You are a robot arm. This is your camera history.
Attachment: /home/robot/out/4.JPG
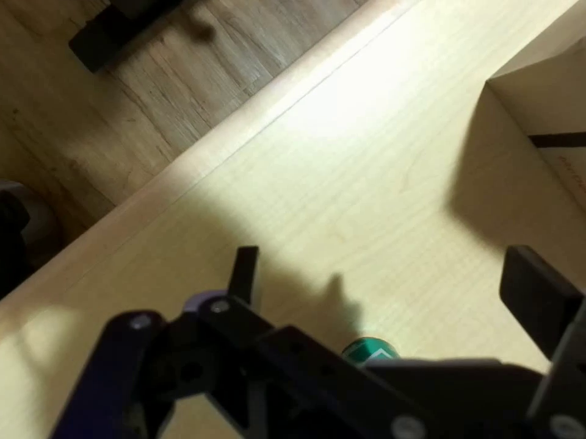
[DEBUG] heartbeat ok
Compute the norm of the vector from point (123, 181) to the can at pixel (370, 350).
The segment joining point (123, 181) and the can at pixel (370, 350) has a length of 88.3cm.

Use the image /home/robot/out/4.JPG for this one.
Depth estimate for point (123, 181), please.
The estimated depth of point (123, 181) from the camera is 108.0cm.

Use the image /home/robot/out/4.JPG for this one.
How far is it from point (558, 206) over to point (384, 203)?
The segment joining point (558, 206) and point (384, 203) has a length of 14.8cm.

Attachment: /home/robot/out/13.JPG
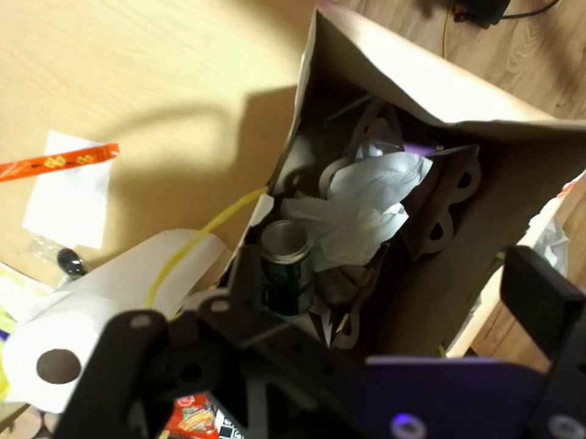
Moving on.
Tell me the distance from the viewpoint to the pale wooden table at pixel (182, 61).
Measured from the camera, the pale wooden table at pixel (182, 61) is 64.2cm away.

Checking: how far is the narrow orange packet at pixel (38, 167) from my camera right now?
The narrow orange packet at pixel (38, 167) has a depth from the camera of 68.5cm.

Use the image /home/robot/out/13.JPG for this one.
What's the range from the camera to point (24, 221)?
From the lens, point (24, 221) is about 70.5cm away.

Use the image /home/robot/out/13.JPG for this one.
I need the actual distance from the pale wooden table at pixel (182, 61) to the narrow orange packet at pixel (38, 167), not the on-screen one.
Measured point to point, the pale wooden table at pixel (182, 61) and the narrow orange packet at pixel (38, 167) are 27.3cm apart.

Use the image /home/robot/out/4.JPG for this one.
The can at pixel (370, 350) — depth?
The can at pixel (370, 350) sits 35.8cm from the camera.

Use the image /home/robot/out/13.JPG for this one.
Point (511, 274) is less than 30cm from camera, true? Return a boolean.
True

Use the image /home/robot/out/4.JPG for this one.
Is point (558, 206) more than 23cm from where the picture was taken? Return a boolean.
True

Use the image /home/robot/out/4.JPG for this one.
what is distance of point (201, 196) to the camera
The depth of point (201, 196) is 34.4cm.

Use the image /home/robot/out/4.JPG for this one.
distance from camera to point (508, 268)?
As far as I can tell, point (508, 268) is 15.6cm from the camera.

